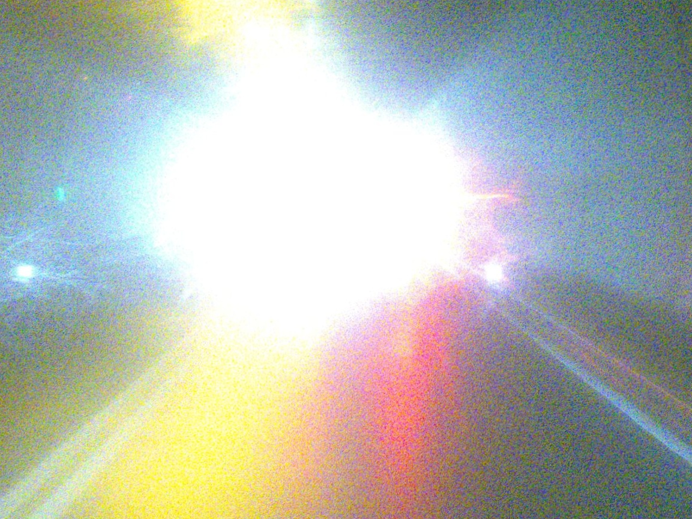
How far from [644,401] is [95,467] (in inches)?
179

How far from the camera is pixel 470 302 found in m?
26.9

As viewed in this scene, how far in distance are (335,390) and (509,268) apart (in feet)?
9.09

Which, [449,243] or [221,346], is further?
[449,243]

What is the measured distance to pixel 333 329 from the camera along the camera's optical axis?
87.8ft

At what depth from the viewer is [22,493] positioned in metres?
10.1

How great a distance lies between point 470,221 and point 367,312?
1.79 m

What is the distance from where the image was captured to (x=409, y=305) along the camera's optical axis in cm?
2675

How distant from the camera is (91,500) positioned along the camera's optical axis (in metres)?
9.85

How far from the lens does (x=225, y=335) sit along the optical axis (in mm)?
20717

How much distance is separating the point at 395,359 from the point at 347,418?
99cm

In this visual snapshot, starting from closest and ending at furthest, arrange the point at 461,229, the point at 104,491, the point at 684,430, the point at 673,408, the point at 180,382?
the point at 104,491 < the point at 684,430 < the point at 673,408 < the point at 180,382 < the point at 461,229

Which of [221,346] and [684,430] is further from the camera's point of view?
[221,346]

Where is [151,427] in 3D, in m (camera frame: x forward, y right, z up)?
(12.91, -1.22, -1.04)

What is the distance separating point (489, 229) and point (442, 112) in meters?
1.64

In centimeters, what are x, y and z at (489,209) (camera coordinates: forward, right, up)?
(2674, 187, 64)

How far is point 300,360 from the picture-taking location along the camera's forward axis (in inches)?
1050

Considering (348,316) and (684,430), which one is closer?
(684,430)

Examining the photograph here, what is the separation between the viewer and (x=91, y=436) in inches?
486

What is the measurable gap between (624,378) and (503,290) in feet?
36.1

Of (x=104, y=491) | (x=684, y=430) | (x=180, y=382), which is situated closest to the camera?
(x=104, y=491)

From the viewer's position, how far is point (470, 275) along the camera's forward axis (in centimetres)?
2674

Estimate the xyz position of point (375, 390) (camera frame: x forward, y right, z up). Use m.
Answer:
(26.71, 0.39, -1.69)
